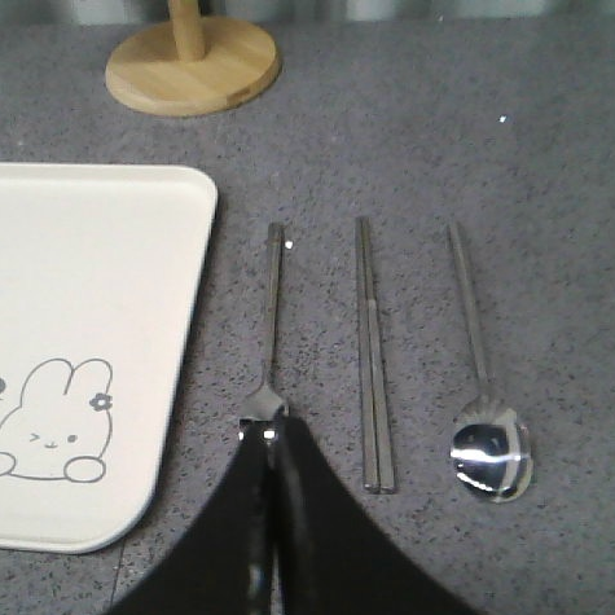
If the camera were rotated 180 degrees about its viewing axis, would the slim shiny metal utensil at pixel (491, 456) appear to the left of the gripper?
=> Yes.
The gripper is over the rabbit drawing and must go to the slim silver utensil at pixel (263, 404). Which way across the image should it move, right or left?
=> Right.
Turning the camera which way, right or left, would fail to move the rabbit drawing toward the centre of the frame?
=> Right.
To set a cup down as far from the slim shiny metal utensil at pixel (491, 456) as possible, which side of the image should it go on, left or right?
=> Left.
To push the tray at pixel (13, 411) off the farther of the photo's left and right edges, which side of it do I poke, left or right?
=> Left.
